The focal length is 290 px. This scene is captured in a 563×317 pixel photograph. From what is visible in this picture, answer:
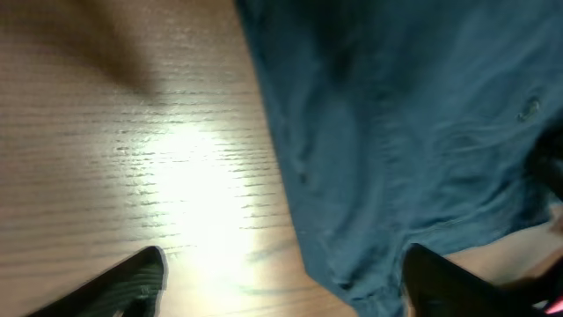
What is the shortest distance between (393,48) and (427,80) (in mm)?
32

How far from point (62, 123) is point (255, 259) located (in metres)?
0.139

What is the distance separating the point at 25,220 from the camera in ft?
0.442

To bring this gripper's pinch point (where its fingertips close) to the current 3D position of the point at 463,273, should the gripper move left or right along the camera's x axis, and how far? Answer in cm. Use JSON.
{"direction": "right", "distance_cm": 4.5}

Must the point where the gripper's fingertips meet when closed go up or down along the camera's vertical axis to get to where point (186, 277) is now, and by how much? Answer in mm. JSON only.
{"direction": "down", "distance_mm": 45}

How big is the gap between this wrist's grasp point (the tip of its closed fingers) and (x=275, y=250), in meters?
0.113

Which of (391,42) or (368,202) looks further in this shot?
(368,202)

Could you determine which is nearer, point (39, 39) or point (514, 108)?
point (39, 39)

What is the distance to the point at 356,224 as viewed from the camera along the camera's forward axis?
0.206 metres

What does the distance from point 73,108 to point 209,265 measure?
0.402 feet

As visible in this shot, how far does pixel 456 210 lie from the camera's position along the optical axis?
9.43 inches

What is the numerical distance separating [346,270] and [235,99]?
0.560 feet

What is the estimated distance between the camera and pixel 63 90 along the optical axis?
11.3 centimetres

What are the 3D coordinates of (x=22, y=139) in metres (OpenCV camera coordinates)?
(-0.109, -0.008, 0.117)

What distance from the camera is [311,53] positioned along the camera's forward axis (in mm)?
137

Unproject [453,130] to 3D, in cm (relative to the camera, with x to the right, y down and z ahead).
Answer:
(11.2, -1.9, 18.8)

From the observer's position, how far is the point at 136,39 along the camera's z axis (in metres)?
0.113

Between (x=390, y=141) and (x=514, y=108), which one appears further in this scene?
(x=514, y=108)

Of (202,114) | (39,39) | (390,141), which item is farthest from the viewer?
(390,141)

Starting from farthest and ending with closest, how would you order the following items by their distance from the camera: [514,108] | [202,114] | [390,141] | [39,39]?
[514,108] > [390,141] > [202,114] > [39,39]

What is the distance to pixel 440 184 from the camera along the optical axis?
0.701 feet

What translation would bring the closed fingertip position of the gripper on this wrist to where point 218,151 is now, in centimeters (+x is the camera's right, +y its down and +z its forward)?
(-3.3, -3.7, 5.5)

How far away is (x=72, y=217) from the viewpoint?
0.465 ft

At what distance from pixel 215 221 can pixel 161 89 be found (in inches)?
3.30

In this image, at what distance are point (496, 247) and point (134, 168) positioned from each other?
0.382 m

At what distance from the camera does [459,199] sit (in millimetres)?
233

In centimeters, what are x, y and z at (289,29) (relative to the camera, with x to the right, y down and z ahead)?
(0.3, -5.8, 12.9)
